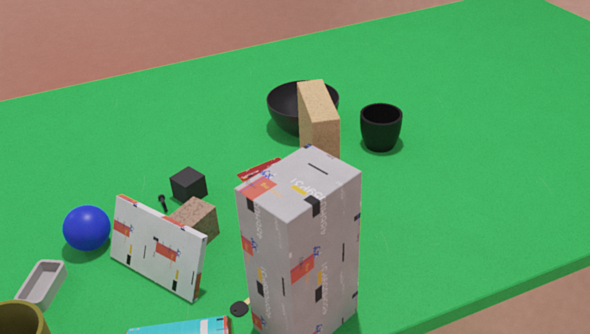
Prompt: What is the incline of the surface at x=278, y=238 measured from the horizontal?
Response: roughly 90°

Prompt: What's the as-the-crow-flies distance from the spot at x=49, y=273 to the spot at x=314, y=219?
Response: roughly 44.3 cm

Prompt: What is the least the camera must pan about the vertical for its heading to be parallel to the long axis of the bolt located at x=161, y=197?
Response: roughly 21°

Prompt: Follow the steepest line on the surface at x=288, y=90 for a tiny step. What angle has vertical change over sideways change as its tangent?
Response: roughly 78°

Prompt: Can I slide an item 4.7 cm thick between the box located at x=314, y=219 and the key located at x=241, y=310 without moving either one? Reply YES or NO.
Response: NO

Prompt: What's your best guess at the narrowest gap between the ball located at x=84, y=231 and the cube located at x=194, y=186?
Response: roughly 11.3 cm

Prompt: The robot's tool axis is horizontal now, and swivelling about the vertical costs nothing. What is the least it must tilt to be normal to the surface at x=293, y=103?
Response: roughly 32°

